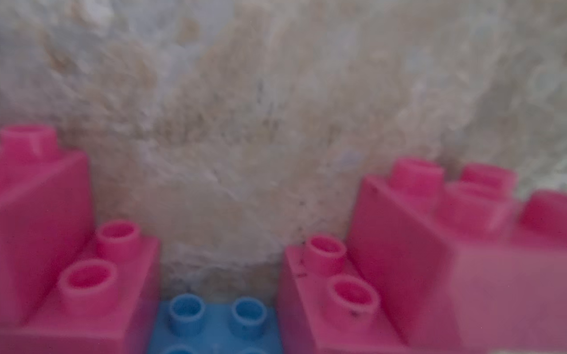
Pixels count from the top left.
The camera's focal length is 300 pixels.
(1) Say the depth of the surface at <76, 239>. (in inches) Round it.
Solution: approximately 2 in
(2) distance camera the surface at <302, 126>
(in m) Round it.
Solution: approximately 0.07 m
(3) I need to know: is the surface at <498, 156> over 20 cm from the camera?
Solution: nope
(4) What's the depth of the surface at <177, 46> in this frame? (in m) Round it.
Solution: approximately 0.06 m
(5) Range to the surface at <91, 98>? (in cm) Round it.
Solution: approximately 6 cm
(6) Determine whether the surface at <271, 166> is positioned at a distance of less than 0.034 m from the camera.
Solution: nope
